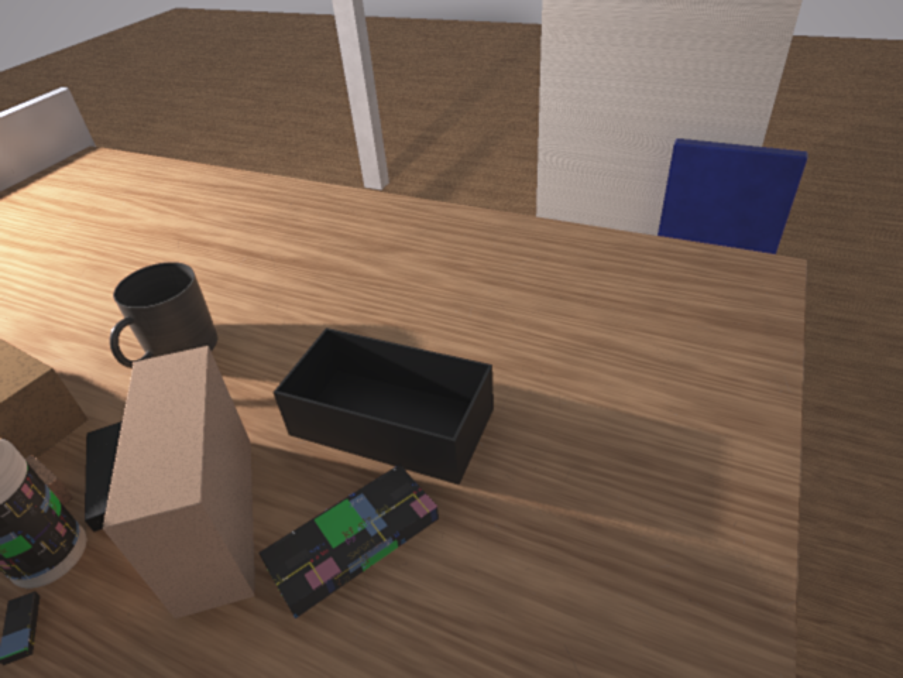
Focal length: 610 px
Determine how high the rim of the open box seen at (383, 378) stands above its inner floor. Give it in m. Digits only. 0.07
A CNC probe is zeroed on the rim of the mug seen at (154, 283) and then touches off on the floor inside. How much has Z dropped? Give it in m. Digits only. 0.10
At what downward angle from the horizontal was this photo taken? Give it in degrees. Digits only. 41
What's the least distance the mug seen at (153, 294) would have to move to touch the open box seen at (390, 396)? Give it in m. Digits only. 0.17
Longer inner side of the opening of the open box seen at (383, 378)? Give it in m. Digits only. 0.20
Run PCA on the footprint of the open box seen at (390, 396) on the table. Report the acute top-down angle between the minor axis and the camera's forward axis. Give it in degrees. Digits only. 22
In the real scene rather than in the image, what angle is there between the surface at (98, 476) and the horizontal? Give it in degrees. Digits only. 0
